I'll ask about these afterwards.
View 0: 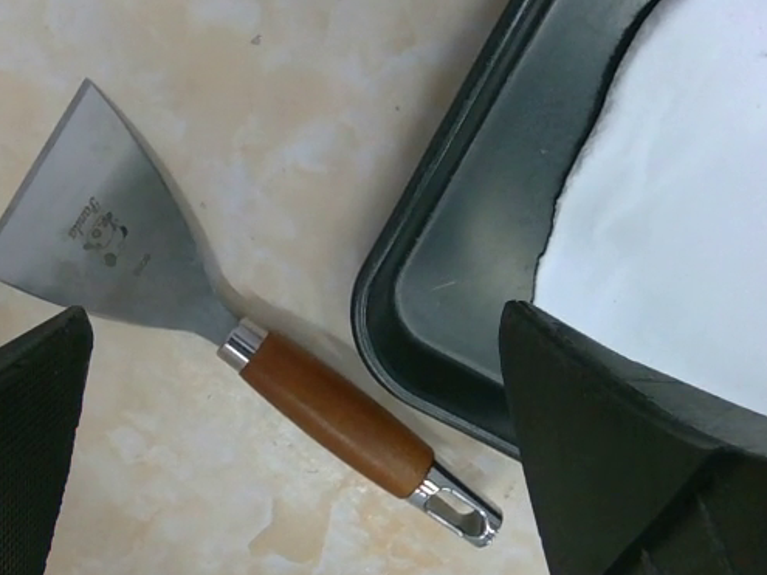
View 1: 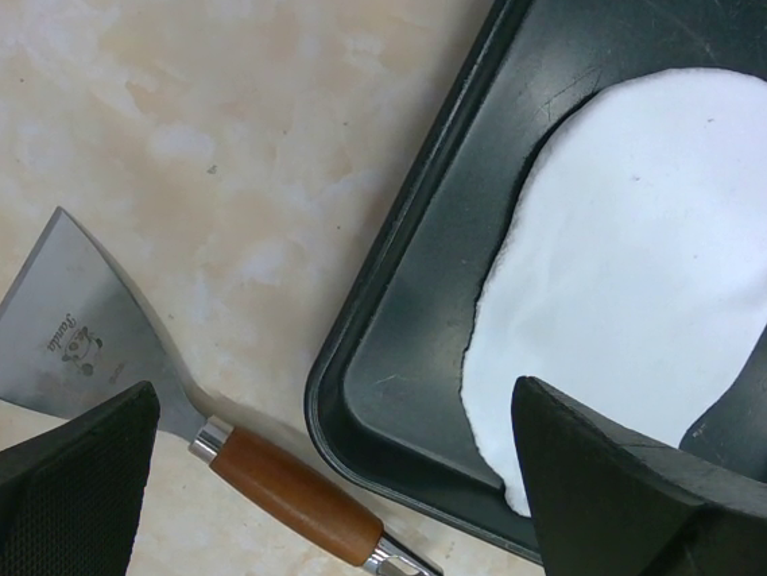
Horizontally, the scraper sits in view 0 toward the left.
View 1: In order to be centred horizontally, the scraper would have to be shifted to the right.
